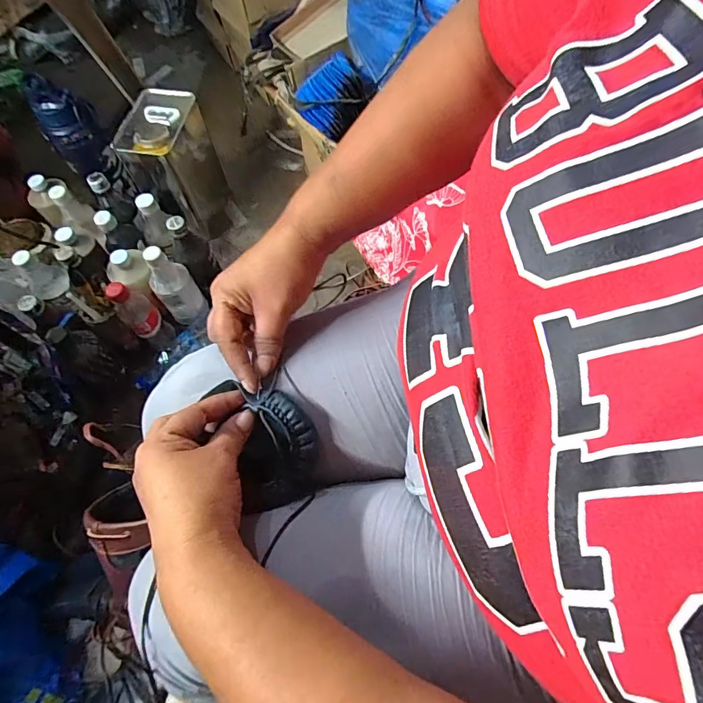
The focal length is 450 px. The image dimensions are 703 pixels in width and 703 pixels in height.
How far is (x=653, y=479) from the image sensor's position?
127mm

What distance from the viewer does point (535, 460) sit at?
16.0 cm

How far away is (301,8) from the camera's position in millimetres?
942

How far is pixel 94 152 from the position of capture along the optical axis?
2.666 ft

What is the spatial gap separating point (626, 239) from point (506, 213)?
45 millimetres

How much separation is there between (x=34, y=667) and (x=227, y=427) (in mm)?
564

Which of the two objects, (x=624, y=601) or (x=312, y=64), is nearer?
(x=624, y=601)

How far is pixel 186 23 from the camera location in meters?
1.216

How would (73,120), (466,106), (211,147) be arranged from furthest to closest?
(211,147), (73,120), (466,106)

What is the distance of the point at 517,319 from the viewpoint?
171 mm

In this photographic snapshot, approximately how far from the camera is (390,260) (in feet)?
2.050

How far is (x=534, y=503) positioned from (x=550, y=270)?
8.3 cm

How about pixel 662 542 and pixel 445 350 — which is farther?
pixel 445 350

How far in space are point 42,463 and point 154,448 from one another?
22.46 inches

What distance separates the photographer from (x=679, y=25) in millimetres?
143

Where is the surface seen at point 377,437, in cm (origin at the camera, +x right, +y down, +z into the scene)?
(2.0, 6.7, 34.5)

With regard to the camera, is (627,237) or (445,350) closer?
(627,237)

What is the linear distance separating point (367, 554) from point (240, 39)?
1061mm

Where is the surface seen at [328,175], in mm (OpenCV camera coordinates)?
(-17, -126, 320)

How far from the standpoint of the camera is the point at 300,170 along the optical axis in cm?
103.3

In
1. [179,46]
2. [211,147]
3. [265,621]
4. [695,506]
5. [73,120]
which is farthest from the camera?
[179,46]

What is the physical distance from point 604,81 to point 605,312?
0.082m

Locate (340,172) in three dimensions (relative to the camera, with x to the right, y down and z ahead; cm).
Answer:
(-0.8, -12.7, 31.8)
